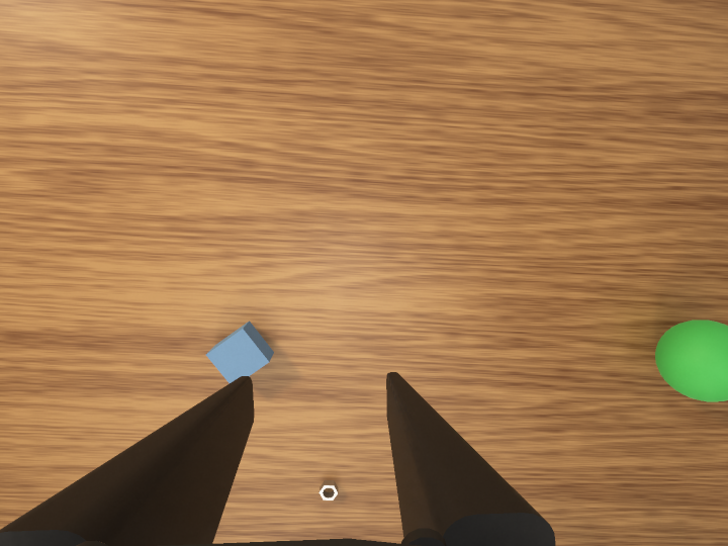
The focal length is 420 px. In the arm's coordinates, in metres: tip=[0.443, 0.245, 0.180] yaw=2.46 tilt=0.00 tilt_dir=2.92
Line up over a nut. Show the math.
Nut: at (329, 494)
Going straight down, the gripper lands at: (333, 307)
Gap right in the picture ≈ -0.005 m
Gap up in the picture ≈ -0.114 m
Picture right, in the arm's axes = (cos(yaw), sin(yaw)) = (cos(2.46), sin(2.46)) = (-0.777, 0.630)
Picture up, in the arm's axes = (-sin(yaw), cos(yaw)) = (-0.630, -0.777)
Move = gap right × picture right + gap up × picture up = -0.005 × (-0.777, 0.630) + (-0.114) × (-0.630, -0.777) = (0.076, 0.085) m
Goal = tip + move = (0.443, 0.245) + (0.076, 0.085) = (0.519, 0.330) m
Length of the move = √(0.076² + 0.085²) = 0.114 m
Lined up before the move (within 0.02 m)? 0.114 ≥ 0.02, so no
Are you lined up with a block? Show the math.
Block: at (241, 353)
Going straight down, the gripper lands at: (333, 307)
Gap right in the picture ≈ -0.048 m
Gap up in the picture ≈ -0.020 m
Picture right, in the arm's axes = (cos(yaw), sin(yaw)) = (cos(2.46), sin(2.46)) = (-0.777, 0.630)
Picture up, in the arm's axes = (-sin(yaw), cos(yaw)) = (-0.630, -0.777)
Move = gap right × picture right + gap up × picture up = -0.048 × (-0.777, 0.630) + (-0.020) × (-0.630, -0.777) = (0.050, -0.015) m
Goal = tip + move = (0.443, 0.245) + (0.050, -0.015) = (0.493, 0.230) m
Length of the move = √(0.050² + (-0.015)²) = 0.052 m
Lined up (within 0.02 m)? 0.052 ≥ 0.02, so no
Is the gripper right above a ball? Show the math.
Ball: at (696, 359)
Going straight down, the gripper lands at: (333, 307)
Gap right in the picture ≈ 0.181 m
Gap up in the picture ≈ -0.022 m
Picture right, in the arm's axes = (cos(yaw), sin(yaw)) = (cos(2.46), sin(2.46)) = (-0.777, 0.630)
Picture up, in the arm's axes = (-sin(yaw), cos(yaw)) = (-0.630, -0.777)
Move = gap right × picture right + gap up × picture up = 0.181 × (-0.777, 0.630) + (-0.022) × (-0.630, -0.777) = (-0.127, 0.131) m
Goal = tip + move = (0.443, 0.245) + (-0.127, 0.131) = (0.316, 0.376) m
Length of the move = √((-0.127)² + 0.131²) = 0.182 m
Lined up (within 0.02 m)? 0.182 ≥ 0.02, so no
